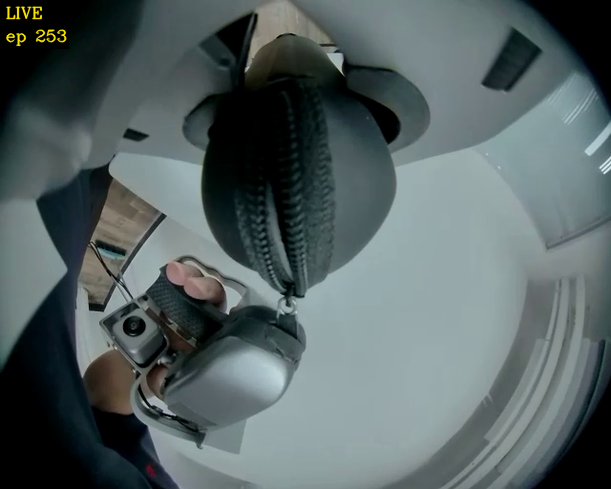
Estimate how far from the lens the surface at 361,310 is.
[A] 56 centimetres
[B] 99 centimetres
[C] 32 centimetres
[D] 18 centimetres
[A]
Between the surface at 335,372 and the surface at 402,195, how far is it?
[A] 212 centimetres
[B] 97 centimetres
[B]
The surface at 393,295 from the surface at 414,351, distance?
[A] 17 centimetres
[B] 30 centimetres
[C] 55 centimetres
[B]
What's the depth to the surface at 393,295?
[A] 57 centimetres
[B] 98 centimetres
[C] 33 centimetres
[A]
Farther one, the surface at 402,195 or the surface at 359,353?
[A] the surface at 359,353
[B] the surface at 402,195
[B]
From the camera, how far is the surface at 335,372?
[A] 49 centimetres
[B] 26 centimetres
[A]
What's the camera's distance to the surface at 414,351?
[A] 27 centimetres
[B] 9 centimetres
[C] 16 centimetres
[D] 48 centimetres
[D]
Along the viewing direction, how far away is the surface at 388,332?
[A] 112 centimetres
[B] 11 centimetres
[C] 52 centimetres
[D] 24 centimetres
[C]
